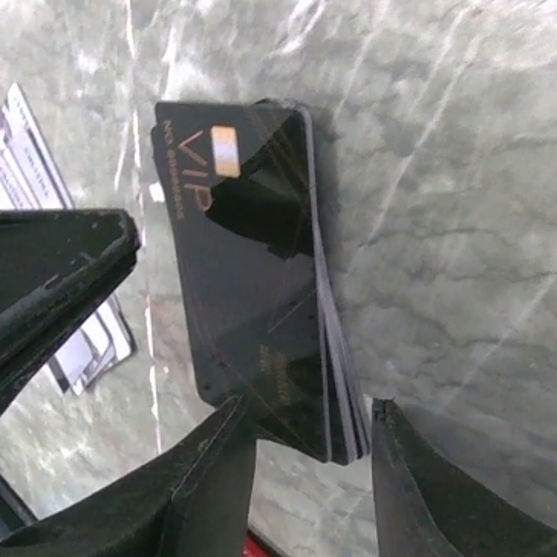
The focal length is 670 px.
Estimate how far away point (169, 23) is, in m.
0.16
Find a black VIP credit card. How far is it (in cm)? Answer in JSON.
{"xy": [231, 150], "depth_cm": 15.0}
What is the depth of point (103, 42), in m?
0.18
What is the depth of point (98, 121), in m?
0.20
